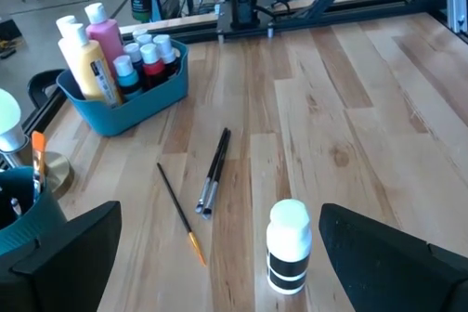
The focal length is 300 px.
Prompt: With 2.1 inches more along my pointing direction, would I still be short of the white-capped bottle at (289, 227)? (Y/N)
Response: Y

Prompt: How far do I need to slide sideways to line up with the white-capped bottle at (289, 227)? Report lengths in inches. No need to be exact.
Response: Right by 2 inches

